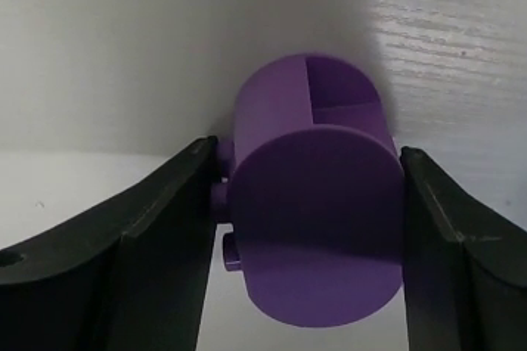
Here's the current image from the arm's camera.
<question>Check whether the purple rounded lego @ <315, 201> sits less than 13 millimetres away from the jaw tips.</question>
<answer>no</answer>
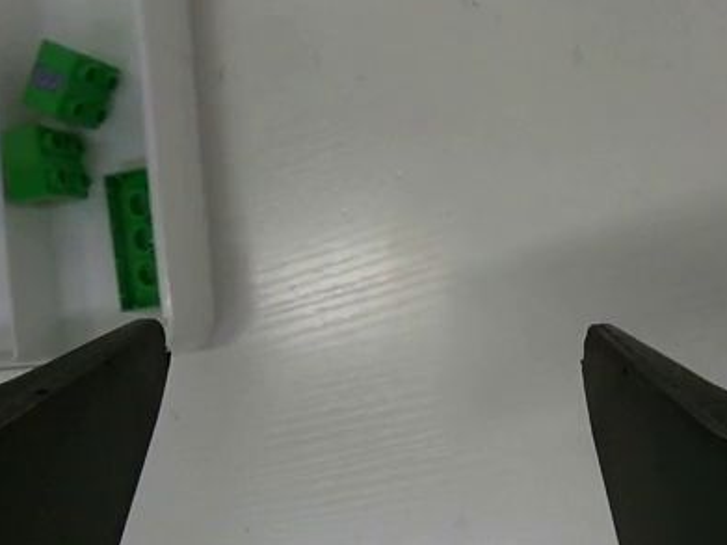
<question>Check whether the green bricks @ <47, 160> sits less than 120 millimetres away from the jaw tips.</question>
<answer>no</answer>
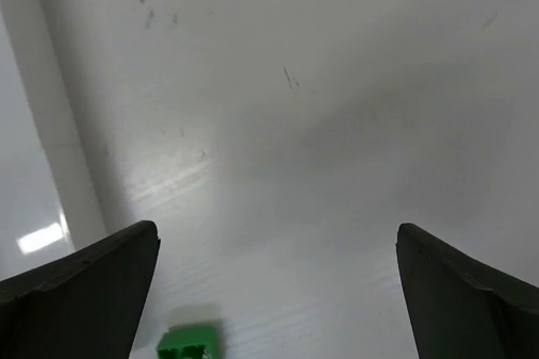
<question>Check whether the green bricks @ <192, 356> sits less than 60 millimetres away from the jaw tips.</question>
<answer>no</answer>
